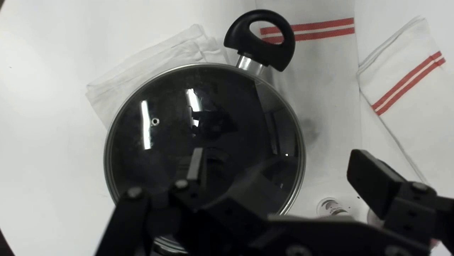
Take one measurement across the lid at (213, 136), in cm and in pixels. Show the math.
True span ≈ 23.1 cm
Edge pixels: (111, 128), (303, 144)
Span in the image = sqrt((303 - 111)^2 + (144 - 128)^2) = 193 px
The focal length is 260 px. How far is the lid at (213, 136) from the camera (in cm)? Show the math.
Depth = focal length * true span / span in the image = 260 * 23.1 / 193 = 31.1 cm
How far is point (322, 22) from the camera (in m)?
0.401
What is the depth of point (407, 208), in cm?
9.5
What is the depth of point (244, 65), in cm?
30.6
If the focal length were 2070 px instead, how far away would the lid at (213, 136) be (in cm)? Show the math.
Depth = focal length * true span / span in the image = 2070 * 23.1 / 193 = 247.8 cm
